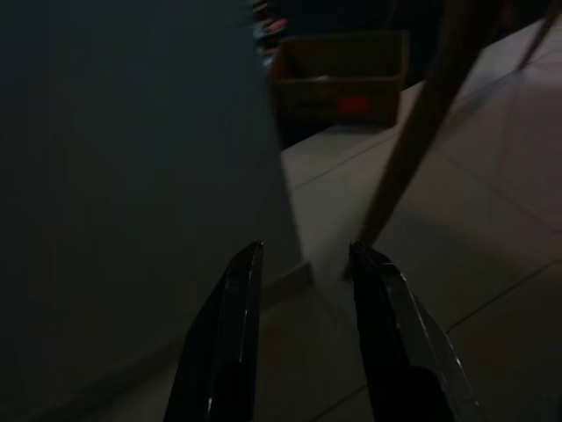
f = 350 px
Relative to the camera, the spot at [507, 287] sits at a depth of 815 mm.
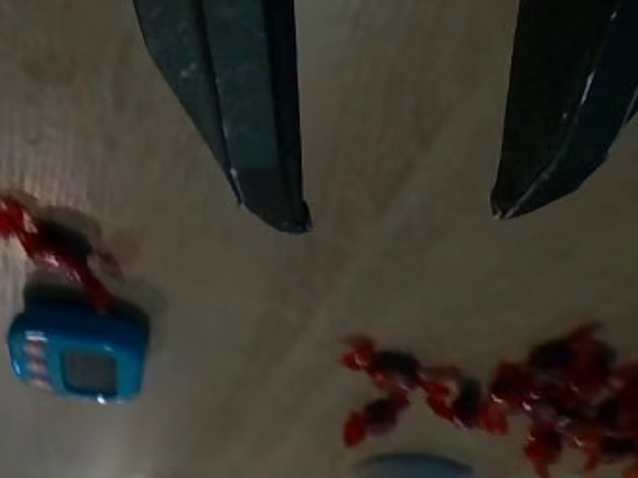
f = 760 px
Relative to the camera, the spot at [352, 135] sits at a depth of 249 mm.
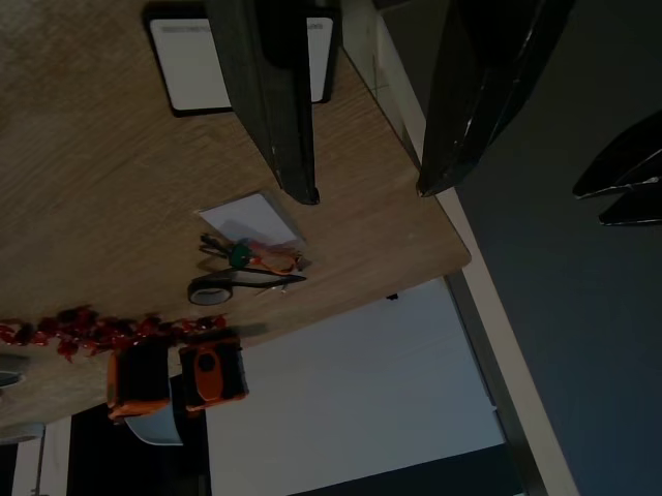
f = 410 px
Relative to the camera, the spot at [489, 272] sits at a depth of 629 mm.
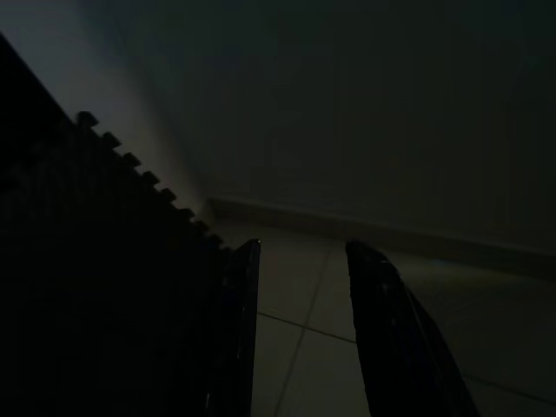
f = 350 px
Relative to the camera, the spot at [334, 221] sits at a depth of 881 mm.
